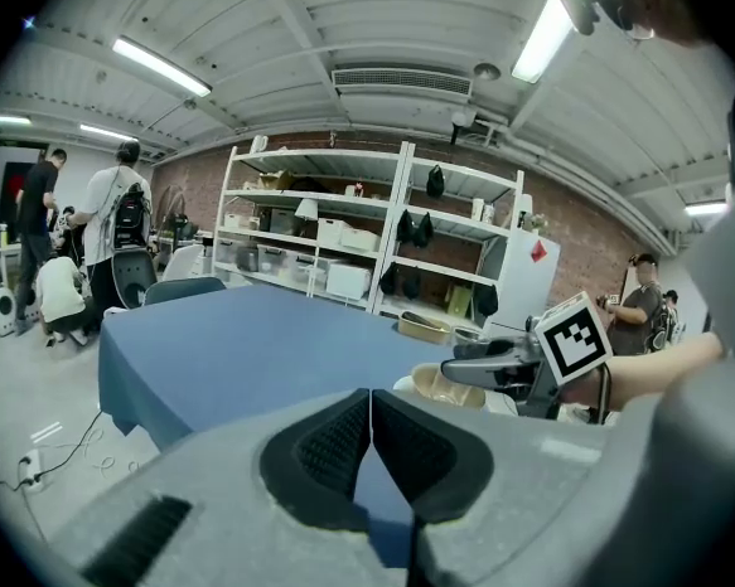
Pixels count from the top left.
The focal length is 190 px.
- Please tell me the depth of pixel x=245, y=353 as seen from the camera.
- 31.1 centimetres
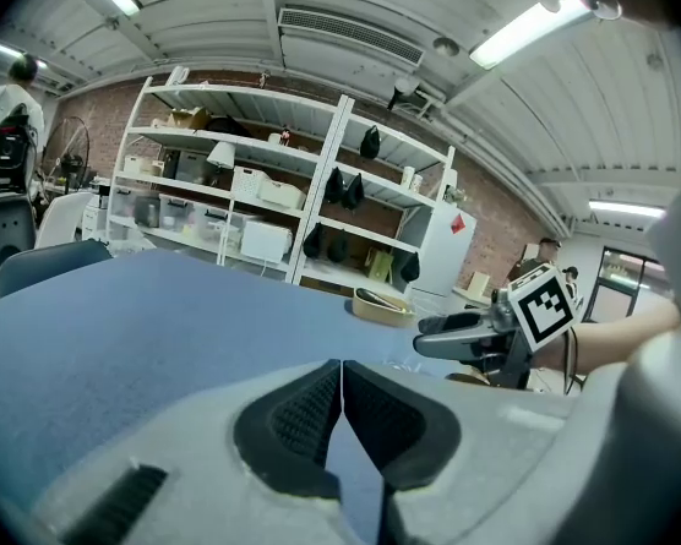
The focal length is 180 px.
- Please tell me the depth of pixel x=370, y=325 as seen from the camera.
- 43.4 centimetres
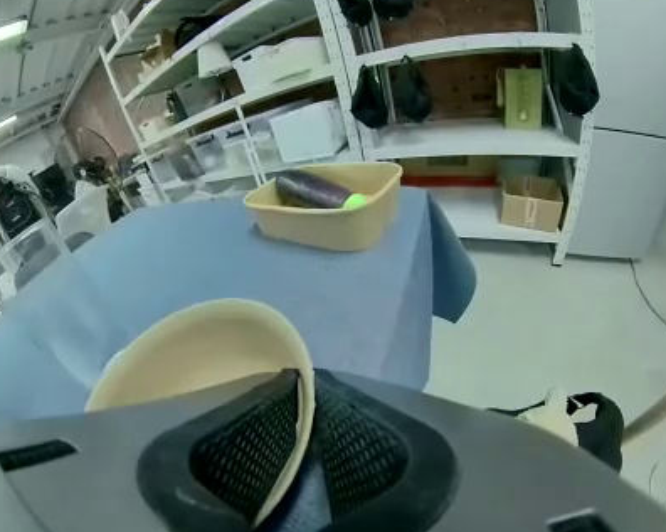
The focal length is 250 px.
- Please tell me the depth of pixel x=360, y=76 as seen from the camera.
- 88.5 centimetres
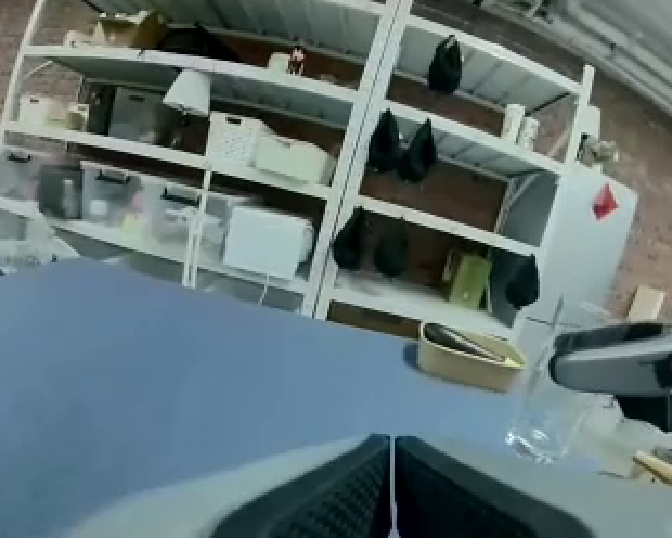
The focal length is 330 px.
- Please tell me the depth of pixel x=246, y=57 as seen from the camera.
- 185.5 centimetres
